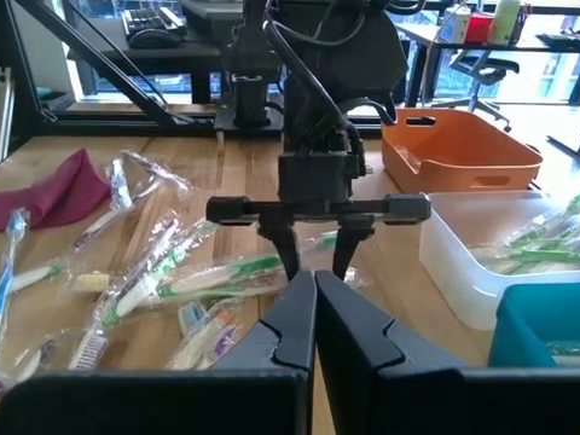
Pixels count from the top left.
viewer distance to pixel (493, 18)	197 centimetres
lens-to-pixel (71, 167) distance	45 centimetres
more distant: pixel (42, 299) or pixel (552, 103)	pixel (552, 103)
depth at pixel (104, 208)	44 centimetres
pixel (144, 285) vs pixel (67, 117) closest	pixel (144, 285)
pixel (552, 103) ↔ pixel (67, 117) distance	412 centimetres
